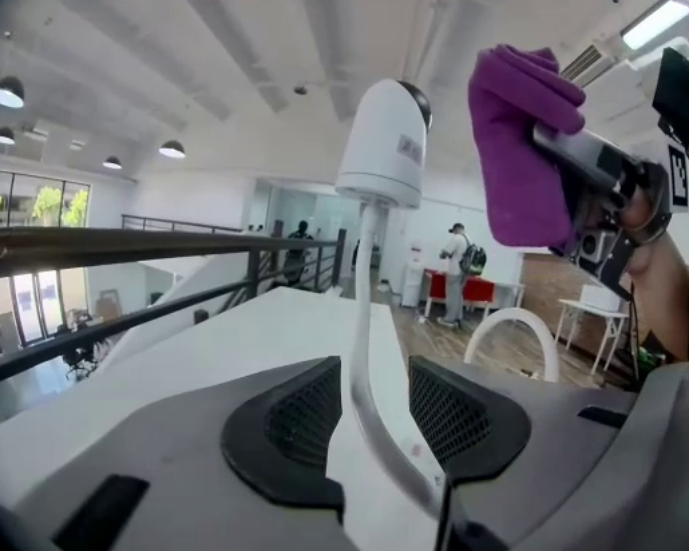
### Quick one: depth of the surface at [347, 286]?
4.91m

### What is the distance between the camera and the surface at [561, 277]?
2.30m

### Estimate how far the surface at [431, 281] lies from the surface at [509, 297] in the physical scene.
2.17m

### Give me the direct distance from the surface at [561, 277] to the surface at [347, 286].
4.44m

